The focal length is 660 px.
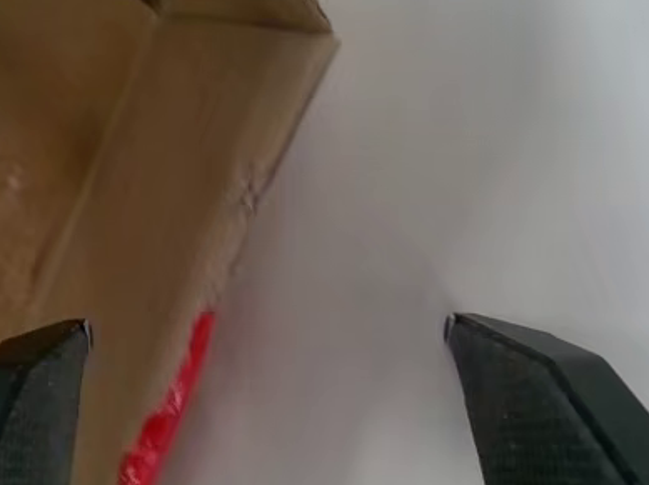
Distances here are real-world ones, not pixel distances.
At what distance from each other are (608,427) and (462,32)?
6.5cm

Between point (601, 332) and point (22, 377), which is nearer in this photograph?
point (22, 377)

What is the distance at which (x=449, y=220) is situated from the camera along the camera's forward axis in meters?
0.106

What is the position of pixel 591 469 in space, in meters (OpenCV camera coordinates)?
(0.026, 0.023, 0.067)

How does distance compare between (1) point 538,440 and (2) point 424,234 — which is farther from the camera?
(2) point 424,234

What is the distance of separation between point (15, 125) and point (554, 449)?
0.359 feet

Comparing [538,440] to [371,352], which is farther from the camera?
[371,352]

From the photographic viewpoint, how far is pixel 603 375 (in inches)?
3.00

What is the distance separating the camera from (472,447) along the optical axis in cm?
10.0

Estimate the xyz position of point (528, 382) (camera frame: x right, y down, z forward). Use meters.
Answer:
(0.024, 0.017, 0.080)

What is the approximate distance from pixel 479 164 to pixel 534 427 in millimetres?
43

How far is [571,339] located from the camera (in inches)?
3.84

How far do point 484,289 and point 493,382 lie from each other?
17mm

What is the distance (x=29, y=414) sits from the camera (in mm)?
67

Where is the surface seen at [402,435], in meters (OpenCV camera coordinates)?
(0.012, 0.031, 0.104)

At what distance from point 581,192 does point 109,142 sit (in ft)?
0.283

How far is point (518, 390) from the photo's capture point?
0.082 metres

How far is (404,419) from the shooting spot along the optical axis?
104mm

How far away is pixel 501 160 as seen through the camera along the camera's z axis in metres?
0.104

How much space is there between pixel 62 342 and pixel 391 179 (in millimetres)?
57

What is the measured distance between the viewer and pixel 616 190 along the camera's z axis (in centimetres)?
9.9
